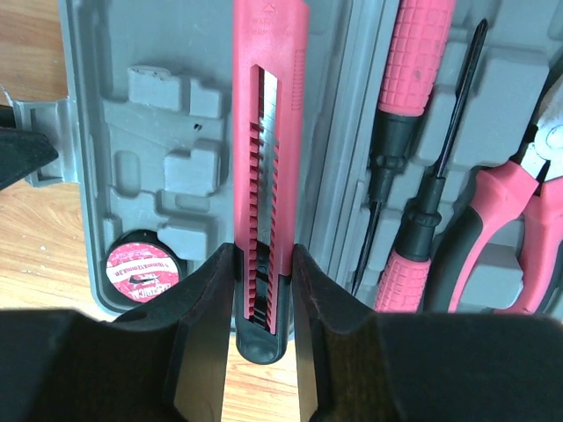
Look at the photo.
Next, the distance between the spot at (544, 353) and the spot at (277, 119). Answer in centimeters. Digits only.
9.4

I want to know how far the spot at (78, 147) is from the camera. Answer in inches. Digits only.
6.3

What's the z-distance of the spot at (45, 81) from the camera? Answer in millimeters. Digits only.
174

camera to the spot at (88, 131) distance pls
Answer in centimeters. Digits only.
16.2

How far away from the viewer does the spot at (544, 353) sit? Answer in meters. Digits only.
0.031

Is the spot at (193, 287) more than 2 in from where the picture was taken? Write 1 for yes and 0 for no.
1

